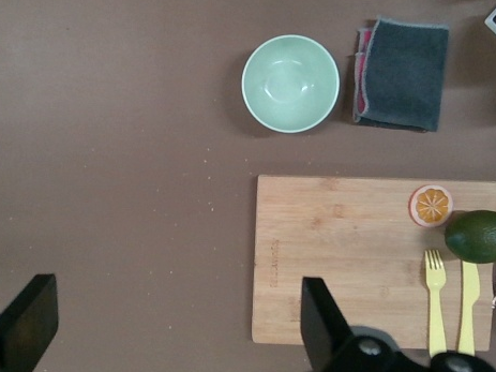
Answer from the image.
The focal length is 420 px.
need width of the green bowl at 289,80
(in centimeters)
11.9 cm
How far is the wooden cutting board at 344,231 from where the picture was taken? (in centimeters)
56.2 cm
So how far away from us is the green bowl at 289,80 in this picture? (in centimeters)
54.8 cm
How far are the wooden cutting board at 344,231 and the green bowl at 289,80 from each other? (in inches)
8.5 in
